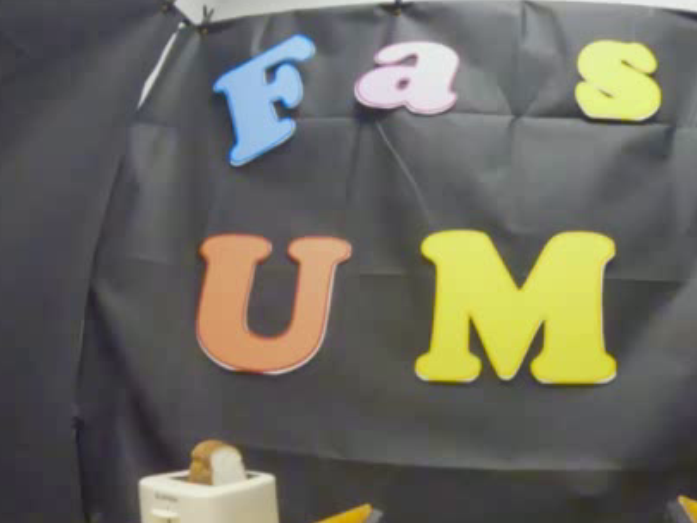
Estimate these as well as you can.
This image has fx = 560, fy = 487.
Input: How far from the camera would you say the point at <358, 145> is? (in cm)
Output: 114.1 cm from the camera.
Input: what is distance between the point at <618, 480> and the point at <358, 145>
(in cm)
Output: Roughly 89.1 cm.
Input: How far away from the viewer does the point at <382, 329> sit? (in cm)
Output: It's 99.1 cm away.
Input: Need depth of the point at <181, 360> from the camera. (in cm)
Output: Roughly 105.4 cm from the viewpoint.
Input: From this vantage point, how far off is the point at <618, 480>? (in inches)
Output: 30.4 in or so.
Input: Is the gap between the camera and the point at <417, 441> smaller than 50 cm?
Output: no
